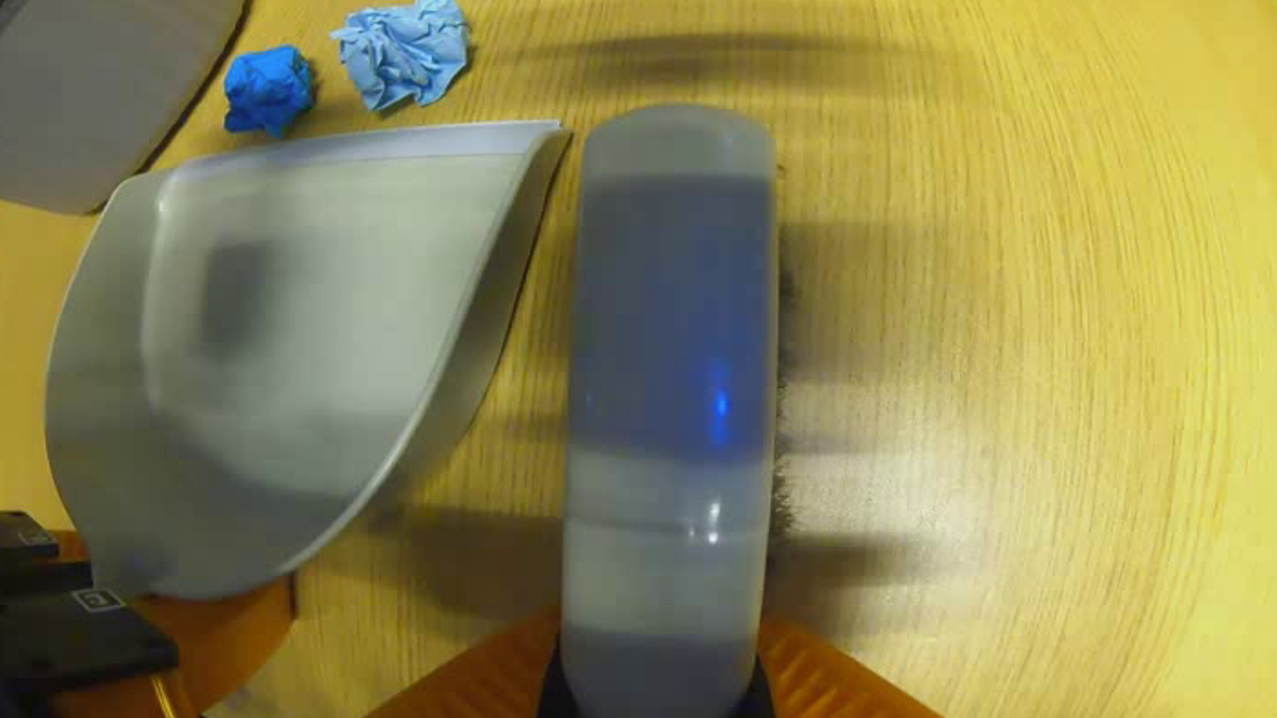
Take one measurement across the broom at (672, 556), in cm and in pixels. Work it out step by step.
Physical size ≈ 3.7 cm
Endpoints: (561, 552), (763, 560)
Size in the image = √((763 − 561)² + (560 − 552)²) = 202 px
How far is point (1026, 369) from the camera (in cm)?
13.3
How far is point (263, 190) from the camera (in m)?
0.16
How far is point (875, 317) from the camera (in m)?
0.14
